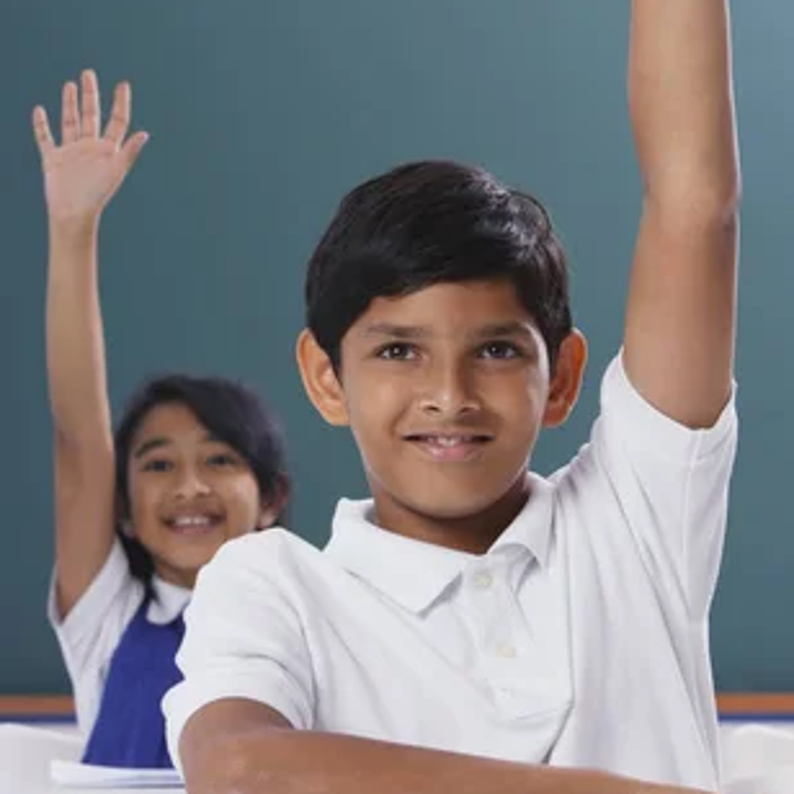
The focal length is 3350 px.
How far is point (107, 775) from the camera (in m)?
2.250
